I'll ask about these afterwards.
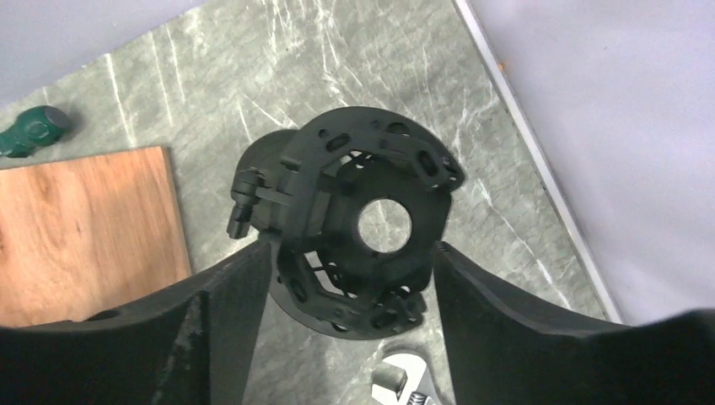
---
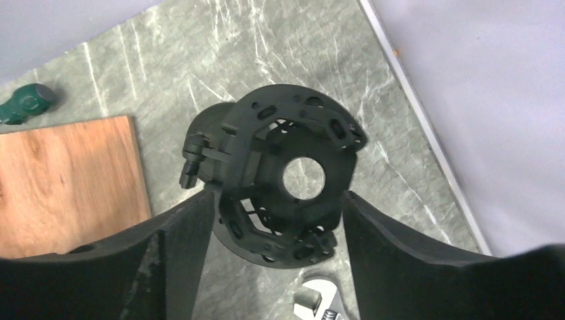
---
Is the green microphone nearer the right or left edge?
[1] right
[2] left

[2] left

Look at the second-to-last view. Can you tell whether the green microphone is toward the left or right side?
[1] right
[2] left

[2] left

